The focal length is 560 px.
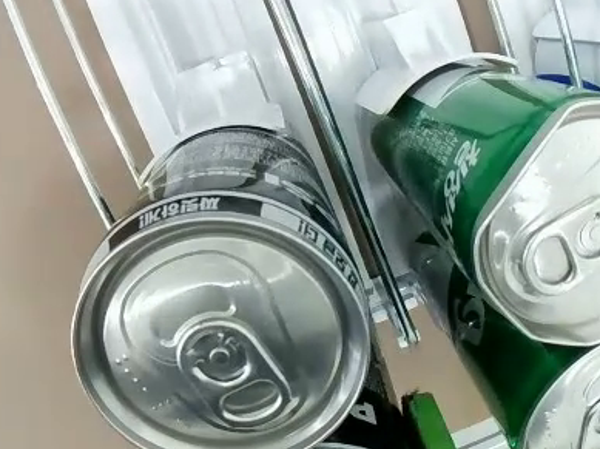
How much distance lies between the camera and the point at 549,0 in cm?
20.5

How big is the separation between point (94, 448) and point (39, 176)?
152mm

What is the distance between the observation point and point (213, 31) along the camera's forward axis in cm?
20.8

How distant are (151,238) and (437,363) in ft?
0.73

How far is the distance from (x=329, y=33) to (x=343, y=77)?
0.02 metres

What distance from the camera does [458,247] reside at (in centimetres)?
10.7

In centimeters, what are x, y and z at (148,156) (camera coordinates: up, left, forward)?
(2.9, 6.3, 22.8)

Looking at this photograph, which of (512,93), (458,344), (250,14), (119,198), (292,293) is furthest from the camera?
(119,198)

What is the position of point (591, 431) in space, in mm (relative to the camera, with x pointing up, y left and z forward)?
(-50, -71, 117)

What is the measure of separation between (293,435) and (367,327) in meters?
0.03

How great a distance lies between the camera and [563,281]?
10.0cm

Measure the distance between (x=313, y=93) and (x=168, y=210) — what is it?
137 mm

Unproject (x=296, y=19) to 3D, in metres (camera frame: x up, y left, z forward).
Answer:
(0.080, 0.002, 0.209)

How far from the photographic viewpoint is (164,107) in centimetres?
21.5

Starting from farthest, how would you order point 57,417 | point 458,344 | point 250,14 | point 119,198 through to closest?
point 57,417 → point 119,198 → point 250,14 → point 458,344

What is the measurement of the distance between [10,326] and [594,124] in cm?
26.3

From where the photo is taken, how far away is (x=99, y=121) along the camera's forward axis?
0.730ft

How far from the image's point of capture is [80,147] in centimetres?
22.5

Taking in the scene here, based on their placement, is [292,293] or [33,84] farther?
[33,84]

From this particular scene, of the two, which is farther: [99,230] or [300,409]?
[99,230]

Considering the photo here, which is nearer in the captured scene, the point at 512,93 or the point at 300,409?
the point at 300,409

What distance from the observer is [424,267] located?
21.0 cm

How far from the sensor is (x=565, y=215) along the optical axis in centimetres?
9.7
